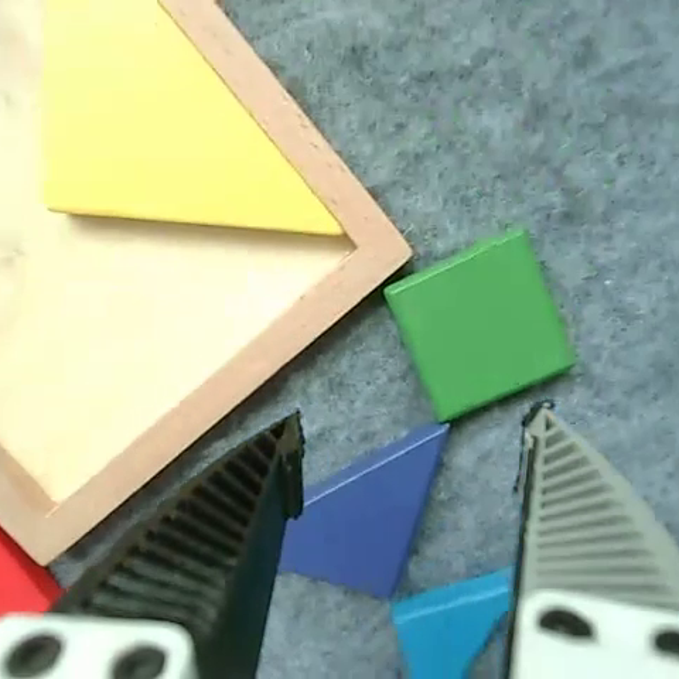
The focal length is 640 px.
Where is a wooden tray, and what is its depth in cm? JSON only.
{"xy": [65, 350], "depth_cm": 15.8}
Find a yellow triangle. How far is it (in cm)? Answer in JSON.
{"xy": [147, 137], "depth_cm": 14.3}
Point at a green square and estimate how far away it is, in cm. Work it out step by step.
Position in the image: (484, 333)
Edges: (411, 353), (549, 295)
Apparent span = sqrt((549 - 411)**2 + (353 - 295)**2) = 150 px
Actual span ~ 3.4 cm
Distance from the camera = focal length * actual span / apparent span = 640 * 3.4 / 150 = 14.5 cm
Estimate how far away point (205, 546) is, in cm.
9.3
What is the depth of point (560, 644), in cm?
7.0
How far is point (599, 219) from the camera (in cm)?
15.2
